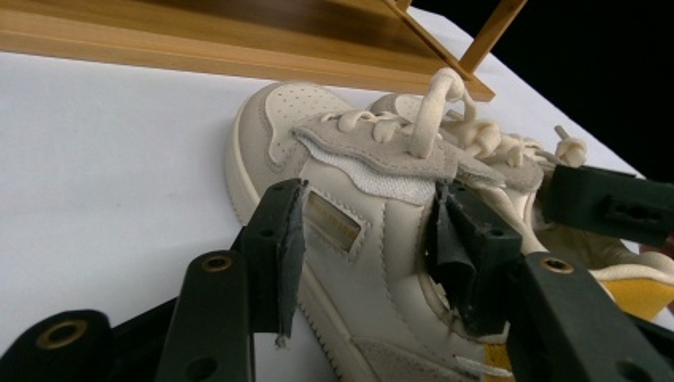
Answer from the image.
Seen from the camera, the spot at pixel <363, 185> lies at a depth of 4 inches.
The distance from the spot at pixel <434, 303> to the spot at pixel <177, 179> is 5 inches.
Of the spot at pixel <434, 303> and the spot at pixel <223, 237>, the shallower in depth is the spot at pixel <434, 303>.
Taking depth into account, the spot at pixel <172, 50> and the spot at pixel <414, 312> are 7 inches apart.
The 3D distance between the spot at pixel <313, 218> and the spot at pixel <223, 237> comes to 2 inches.
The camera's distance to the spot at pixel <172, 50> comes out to 7 inches.
